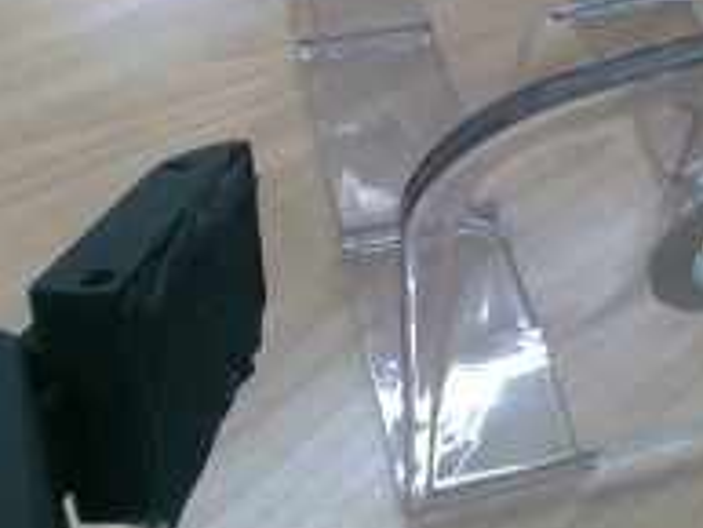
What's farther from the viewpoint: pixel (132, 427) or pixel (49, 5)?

Pixel (49, 5).

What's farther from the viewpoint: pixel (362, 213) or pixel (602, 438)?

Pixel (362, 213).

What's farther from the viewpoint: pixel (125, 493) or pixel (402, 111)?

Pixel (402, 111).

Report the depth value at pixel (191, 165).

4.0 in.

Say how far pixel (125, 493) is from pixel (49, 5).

9.9 in.

